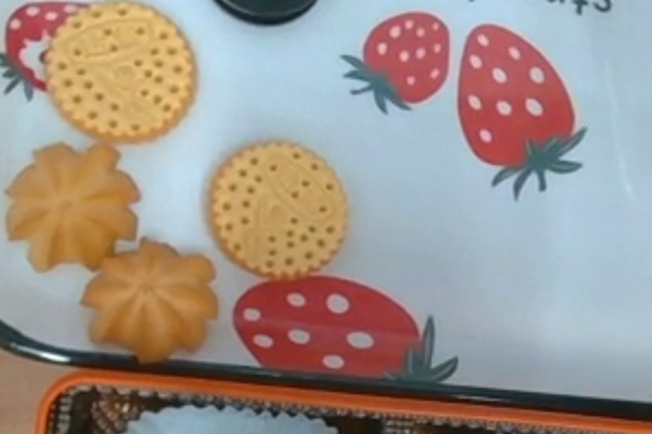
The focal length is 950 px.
When the strawberry-print plate near x=538, y=84 is moved to the golden round cookie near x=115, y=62, does it go right or left in the photo?
Answer: Left.
Does the golden round cookie have a width smaller than 6.7 cm?
Answer: Yes.
